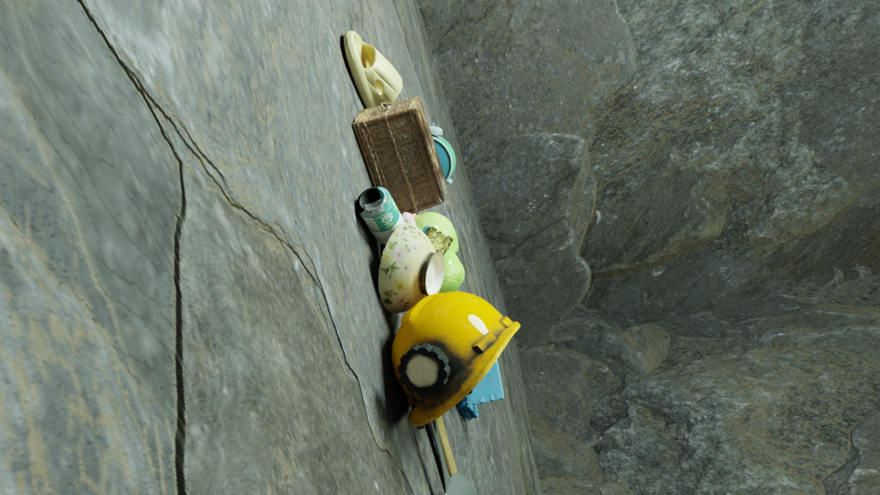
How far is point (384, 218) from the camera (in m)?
0.953
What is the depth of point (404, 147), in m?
1.064
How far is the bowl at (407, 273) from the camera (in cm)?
99.0
